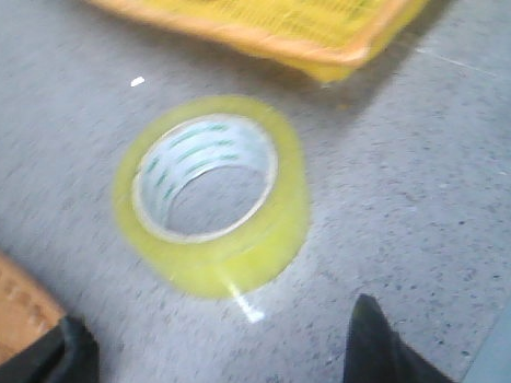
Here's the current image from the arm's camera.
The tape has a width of 109mm.
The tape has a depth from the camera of 330mm.
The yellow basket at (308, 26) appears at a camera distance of 375mm.
